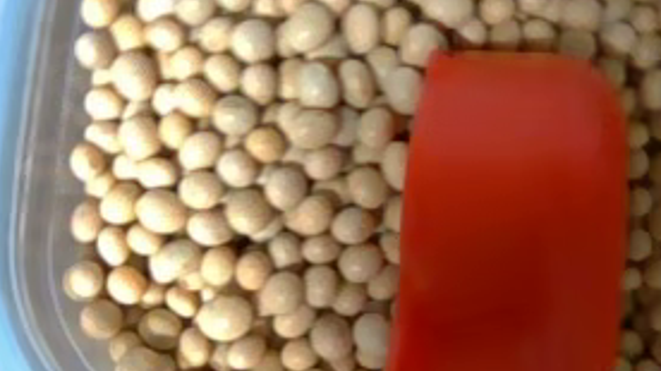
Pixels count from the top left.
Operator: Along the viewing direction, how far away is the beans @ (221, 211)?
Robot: Around 13.2 cm
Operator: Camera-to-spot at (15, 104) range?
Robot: Around 12.4 cm
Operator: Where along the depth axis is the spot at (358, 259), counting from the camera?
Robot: Around 13.0 cm
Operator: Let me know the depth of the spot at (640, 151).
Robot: Around 13.9 cm
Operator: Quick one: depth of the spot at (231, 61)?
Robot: Around 13.4 cm
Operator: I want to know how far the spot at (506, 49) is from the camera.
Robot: Around 13.8 cm
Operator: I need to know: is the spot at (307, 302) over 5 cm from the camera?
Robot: Yes
